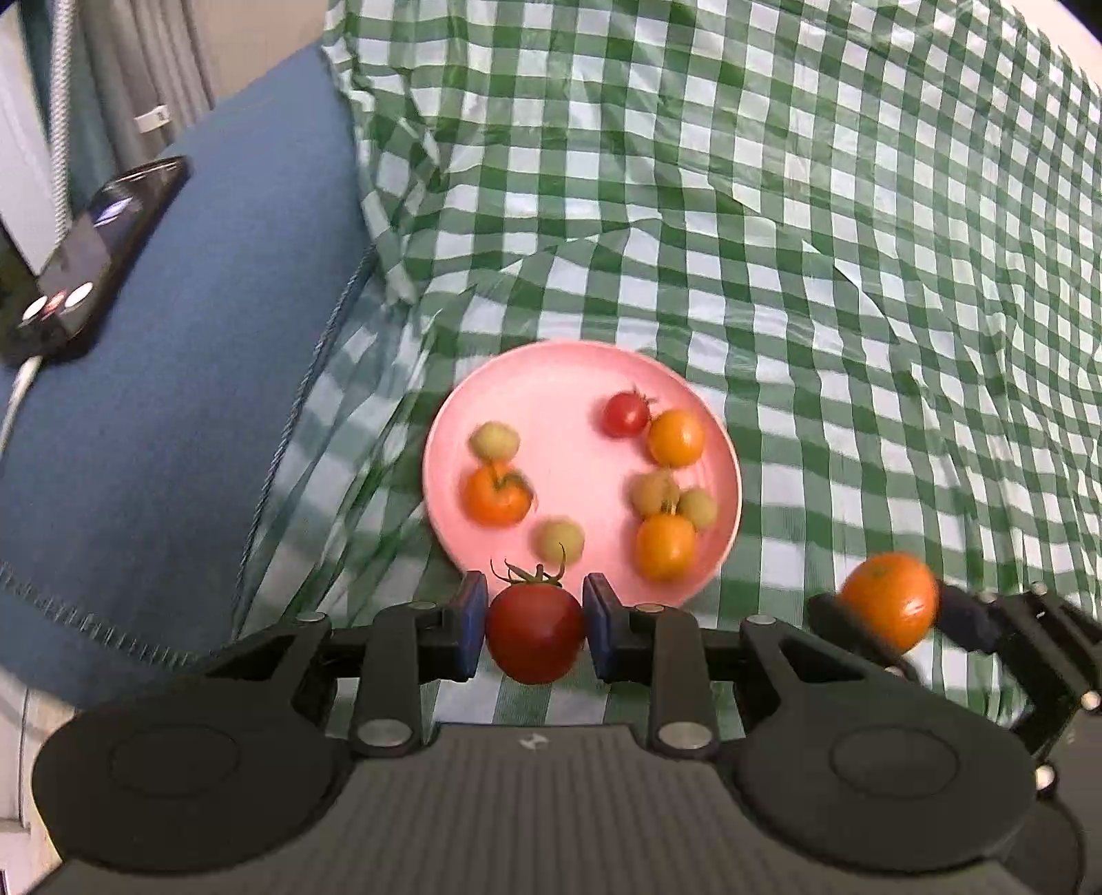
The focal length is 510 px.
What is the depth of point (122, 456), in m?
0.168
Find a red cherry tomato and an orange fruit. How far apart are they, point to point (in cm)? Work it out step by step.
Red cherry tomato: at (625, 414), depth ≈ 32.9 cm
Orange fruit: at (665, 546), depth ≈ 28.0 cm
Difference in the image plane ≈ 8.0 cm
Depth difference = 32.9 - 28.0 = 4.9 cm
Total distance = √(difference in the image plane² + depth difference²) = √(8.0² + 4.9²) = 9.4 cm
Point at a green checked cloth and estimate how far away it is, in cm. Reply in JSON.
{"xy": [793, 241], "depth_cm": 43.5}
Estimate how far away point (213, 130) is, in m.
0.267
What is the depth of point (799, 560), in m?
0.309
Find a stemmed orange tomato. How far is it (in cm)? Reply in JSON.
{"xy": [498, 493], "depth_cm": 28.6}
